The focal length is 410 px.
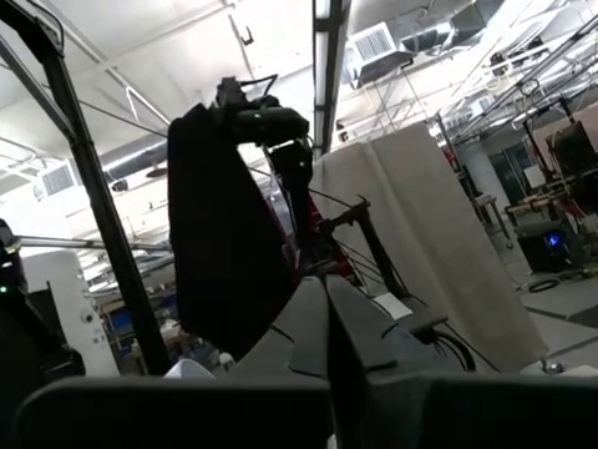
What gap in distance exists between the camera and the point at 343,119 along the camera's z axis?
5221 mm

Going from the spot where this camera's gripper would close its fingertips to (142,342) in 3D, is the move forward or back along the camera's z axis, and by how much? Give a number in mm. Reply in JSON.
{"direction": "forward", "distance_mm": 623}

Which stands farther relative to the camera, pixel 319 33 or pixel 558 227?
pixel 558 227

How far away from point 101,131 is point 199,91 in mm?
1005

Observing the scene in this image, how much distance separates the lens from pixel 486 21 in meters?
4.297

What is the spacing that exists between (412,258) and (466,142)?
3695mm

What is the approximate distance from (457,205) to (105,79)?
2802mm

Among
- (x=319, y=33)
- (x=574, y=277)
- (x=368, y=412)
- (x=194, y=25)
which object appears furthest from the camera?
(x=574, y=277)

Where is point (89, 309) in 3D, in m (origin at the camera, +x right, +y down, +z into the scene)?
(-2.216, 0.900, 4.105)

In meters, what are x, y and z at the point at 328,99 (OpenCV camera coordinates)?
(0.233, -1.017, 3.305)

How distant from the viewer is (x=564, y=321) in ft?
11.432

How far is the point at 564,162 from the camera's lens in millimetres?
4673

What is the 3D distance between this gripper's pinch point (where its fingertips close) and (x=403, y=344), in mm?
43

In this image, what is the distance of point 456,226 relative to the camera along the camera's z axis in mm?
2534

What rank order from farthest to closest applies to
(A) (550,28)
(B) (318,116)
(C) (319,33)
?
(A) (550,28) > (B) (318,116) > (C) (319,33)

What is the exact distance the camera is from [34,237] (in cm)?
383.3

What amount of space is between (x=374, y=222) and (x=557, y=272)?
3.658 metres

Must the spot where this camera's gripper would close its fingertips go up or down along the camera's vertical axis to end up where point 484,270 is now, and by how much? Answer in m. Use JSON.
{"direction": "down", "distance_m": 0.258}

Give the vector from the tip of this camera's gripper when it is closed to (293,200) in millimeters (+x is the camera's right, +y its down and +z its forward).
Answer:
(-16, -66, 657)

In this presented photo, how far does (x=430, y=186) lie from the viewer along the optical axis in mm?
2557

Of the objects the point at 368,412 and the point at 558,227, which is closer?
the point at 368,412

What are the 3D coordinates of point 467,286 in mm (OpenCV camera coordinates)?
(1017, 374, 2486)

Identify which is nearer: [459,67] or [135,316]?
[135,316]

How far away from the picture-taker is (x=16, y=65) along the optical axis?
690 mm

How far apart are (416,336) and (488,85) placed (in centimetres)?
539.2

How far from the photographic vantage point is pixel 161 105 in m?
3.767

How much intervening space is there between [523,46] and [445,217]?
4.246 meters
